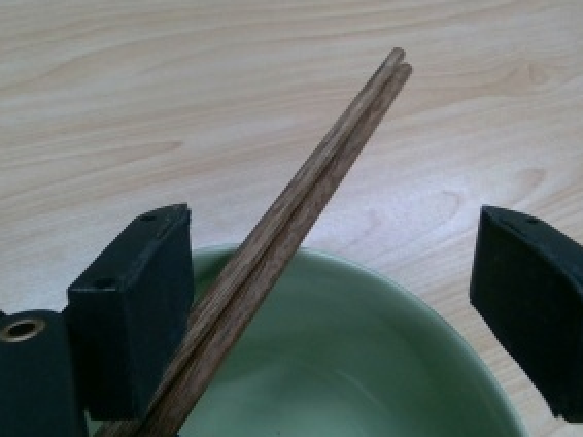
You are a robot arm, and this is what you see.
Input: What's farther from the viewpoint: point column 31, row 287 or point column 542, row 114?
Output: point column 542, row 114
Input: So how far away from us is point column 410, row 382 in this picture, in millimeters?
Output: about 120 millimeters
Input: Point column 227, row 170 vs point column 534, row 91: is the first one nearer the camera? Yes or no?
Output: yes
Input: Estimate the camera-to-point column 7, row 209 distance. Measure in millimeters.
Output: about 178 millimeters
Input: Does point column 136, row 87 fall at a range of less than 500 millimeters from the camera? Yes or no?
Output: yes
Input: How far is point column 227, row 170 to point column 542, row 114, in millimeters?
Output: about 171 millimeters
